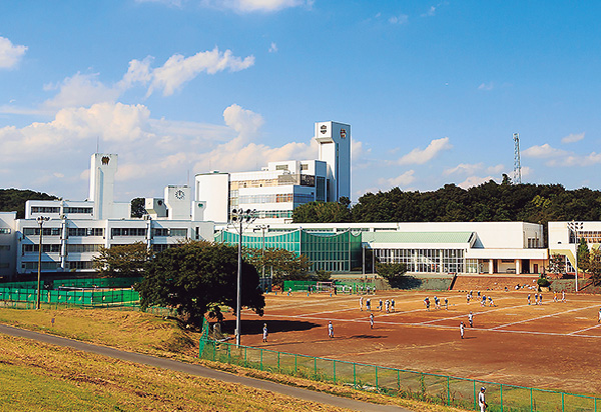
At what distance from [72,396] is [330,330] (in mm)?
26738

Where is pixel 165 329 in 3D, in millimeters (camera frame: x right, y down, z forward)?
(-9824, 9020, 43375)

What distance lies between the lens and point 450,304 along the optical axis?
2987 inches

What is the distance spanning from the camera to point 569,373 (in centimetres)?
3416

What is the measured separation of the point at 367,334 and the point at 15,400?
107ft

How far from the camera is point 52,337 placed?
4100 cm

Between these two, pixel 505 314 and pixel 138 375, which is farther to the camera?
pixel 505 314

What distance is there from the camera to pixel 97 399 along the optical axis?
2306cm

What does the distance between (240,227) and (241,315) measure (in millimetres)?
20596

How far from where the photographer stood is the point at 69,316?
48.5 m

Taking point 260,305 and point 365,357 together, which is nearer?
point 365,357

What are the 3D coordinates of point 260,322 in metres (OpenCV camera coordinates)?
(-3.73, 11.00, 56.09)

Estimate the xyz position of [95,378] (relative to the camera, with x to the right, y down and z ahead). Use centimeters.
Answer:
(-934, 787, 2711)

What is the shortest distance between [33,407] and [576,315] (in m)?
56.9

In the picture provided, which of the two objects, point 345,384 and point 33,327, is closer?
point 345,384

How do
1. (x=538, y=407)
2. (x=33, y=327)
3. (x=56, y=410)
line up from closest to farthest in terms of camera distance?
1. (x=56, y=410)
2. (x=538, y=407)
3. (x=33, y=327)

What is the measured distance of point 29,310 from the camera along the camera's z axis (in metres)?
51.9

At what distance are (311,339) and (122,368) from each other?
63.7 ft

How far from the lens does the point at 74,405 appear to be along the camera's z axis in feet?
71.4

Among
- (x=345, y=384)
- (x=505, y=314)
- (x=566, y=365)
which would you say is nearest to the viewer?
(x=345, y=384)

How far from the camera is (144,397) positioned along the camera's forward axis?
24500 mm

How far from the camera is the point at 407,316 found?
62.6 meters

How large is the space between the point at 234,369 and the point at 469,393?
1248 cm
